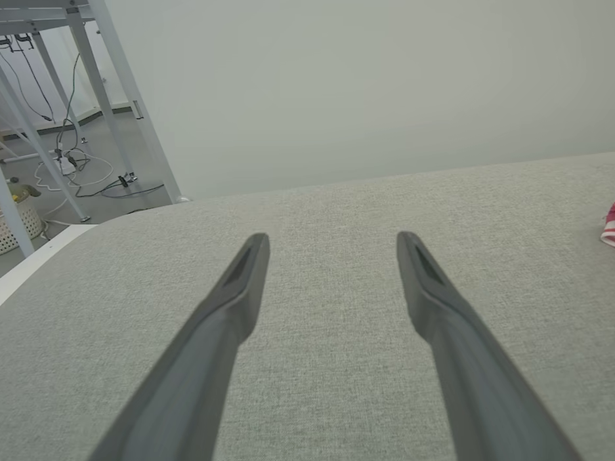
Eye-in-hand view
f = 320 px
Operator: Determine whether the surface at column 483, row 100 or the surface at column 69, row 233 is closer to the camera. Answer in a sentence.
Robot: Of the surface at column 69, row 233 and the surface at column 483, row 100, the one nearer the lens is the surface at column 483, row 100.
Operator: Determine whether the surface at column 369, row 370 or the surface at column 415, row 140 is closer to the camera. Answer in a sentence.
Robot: Of the surface at column 415, row 140 and the surface at column 369, row 370, the one nearer the lens is the surface at column 369, row 370.
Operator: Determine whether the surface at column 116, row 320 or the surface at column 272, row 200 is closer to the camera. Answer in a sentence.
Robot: Of the surface at column 272, row 200 and the surface at column 116, row 320, the one nearer the lens is the surface at column 116, row 320.
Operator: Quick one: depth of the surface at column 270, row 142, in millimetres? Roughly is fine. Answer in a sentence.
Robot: From the viewpoint of this photo, the surface at column 270, row 142 is 635 millimeters away.
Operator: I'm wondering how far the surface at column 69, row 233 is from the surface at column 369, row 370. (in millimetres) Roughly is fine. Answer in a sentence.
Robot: The 3D distance between the surface at column 369, row 370 and the surface at column 69, row 233 comes to 910 millimeters.
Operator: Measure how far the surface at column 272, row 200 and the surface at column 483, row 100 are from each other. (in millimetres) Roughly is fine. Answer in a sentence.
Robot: Measured point to point, the surface at column 272, row 200 and the surface at column 483, row 100 are 443 millimeters apart.
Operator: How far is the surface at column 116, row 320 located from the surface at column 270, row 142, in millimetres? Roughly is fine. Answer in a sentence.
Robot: The segment joining the surface at column 116, row 320 and the surface at column 270, row 142 has a length of 451 millimeters.
